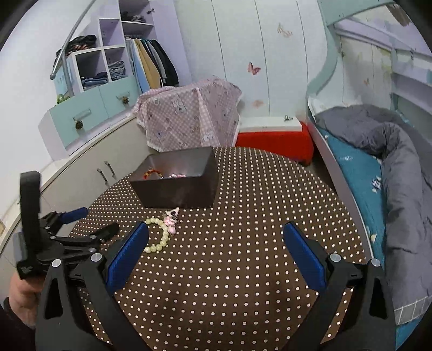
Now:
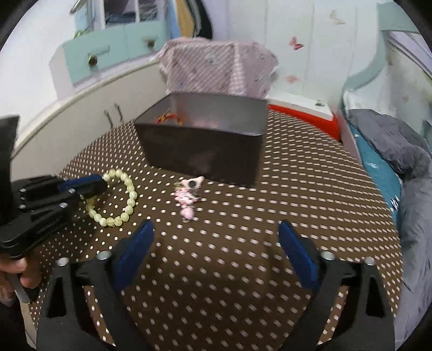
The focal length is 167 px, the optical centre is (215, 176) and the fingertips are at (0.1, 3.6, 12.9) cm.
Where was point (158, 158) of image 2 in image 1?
[149, 201]
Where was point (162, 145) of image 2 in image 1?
[150, 192]
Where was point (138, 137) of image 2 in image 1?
[133, 189]
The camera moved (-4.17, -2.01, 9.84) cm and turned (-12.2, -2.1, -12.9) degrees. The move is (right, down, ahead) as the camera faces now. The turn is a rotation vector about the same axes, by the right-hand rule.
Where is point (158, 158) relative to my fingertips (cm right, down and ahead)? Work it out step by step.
In image 1: (149, 201)
Lens distortion: small
Without the rotation = (149, 201) rotated by (12.2, 2.1, 12.9) degrees = (156, 151)
Disparity in y = 151 - 158 = -7 px, too small to triangulate
Depth by eye ≈ 19.5 cm
Right of the camera ≈ -6.9 cm
Down from the camera ≈ -2.2 cm
From the fingertips = (right, down, depth) - fingertips = (-6.9, -2.2, 19.5) - (0.1, 3.6, 12.9) = (-7.0, -5.8, 6.6) cm
Between the fingers? no
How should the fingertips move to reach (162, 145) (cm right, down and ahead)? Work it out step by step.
In image 1: (150, 192)
Lens distortion: small
Without the rotation = (150, 192) rotated by (12.2, 2.1, 12.9) degrees = (158, 142)
Disparity in x = 158 - 162 = -4 px, too small to triangulate
Depth by eye ≈ 17.6 cm
Right of the camera ≈ -5.8 cm
Down from the camera ≈ -3.4 cm
From the fingertips = (right, down, depth) - fingertips = (-5.8, -3.4, 17.6) - (0.1, 3.6, 12.9) = (-5.9, -7.0, 4.7) cm
Between the fingers? no
